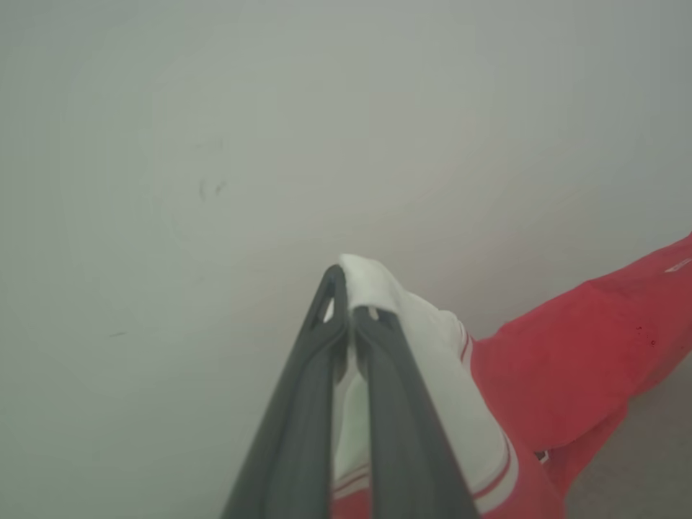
Seen from the camera, point (58, 208) lies at a depth of 30.8 cm.
In the real scene, point (112, 64) and point (20, 180) are separated by 12.2 cm, point to point.
Comparing how far point (429, 68) and point (84, 89) are from the camera, the nearer is point (84, 89).
From the lens, point (161, 131) is about 30.4 cm away.
The estimated distance from point (330, 78) to point (58, 208) is 26.4 cm.
Looking through the camera, point (330, 78) is about 32.1 cm away.
